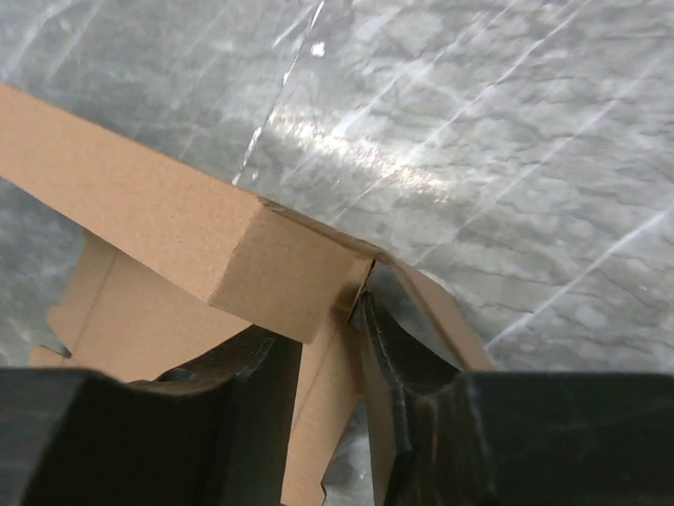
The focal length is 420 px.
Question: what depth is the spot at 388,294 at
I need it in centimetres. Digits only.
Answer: 16.6

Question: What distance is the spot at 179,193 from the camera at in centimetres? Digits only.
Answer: 9.6

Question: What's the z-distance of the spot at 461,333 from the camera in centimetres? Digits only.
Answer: 14.1

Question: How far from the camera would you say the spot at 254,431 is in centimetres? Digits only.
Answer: 7.6

